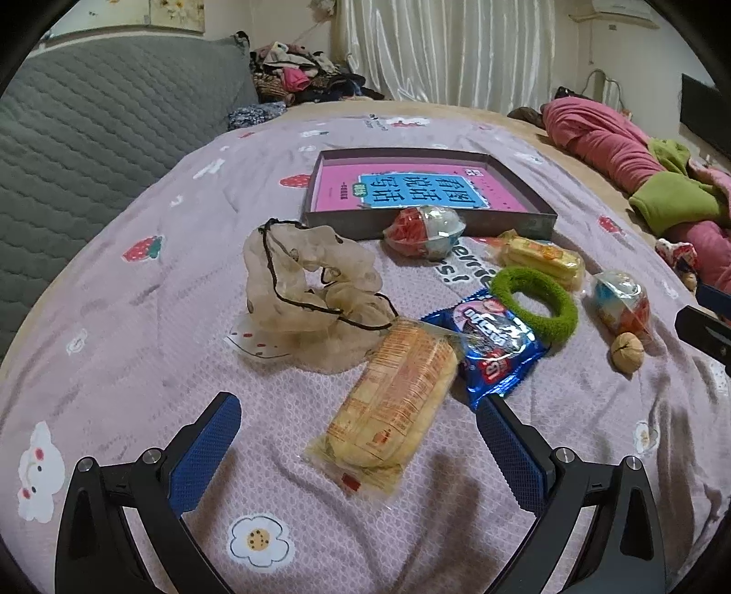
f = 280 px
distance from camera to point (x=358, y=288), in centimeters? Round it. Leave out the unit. 19
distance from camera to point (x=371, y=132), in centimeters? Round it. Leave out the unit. 57
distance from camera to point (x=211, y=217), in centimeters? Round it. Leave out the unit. 33
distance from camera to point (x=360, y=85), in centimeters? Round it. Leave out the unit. 164
